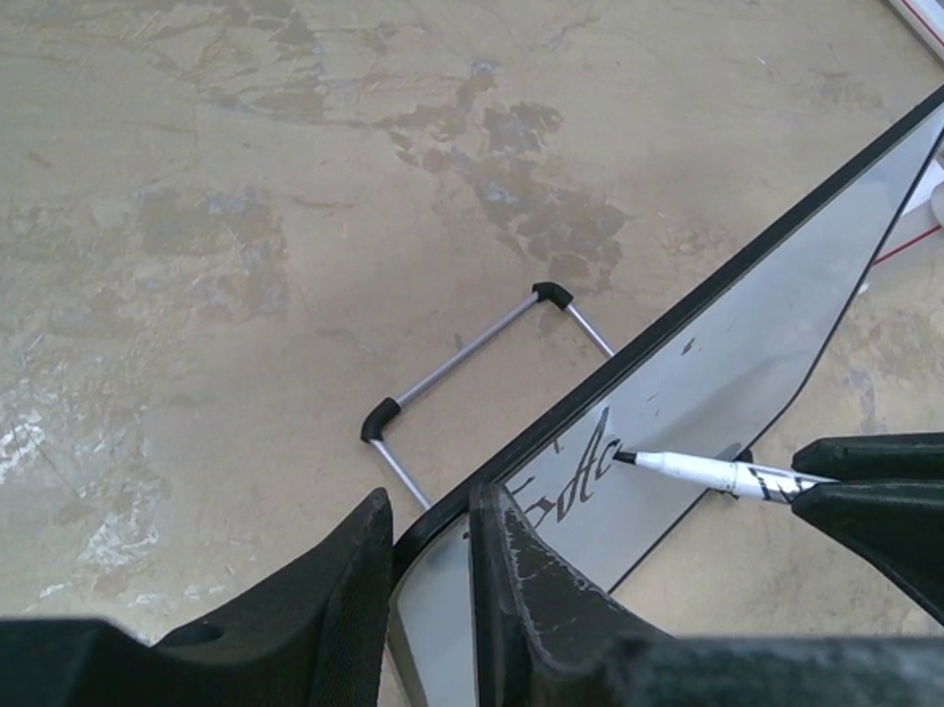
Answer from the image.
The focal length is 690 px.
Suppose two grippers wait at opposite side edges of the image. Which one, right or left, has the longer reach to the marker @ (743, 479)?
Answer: left
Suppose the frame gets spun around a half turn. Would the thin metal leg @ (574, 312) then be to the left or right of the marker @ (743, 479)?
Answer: right
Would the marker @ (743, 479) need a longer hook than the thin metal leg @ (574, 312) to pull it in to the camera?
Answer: no
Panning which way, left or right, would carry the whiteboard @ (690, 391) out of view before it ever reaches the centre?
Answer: left
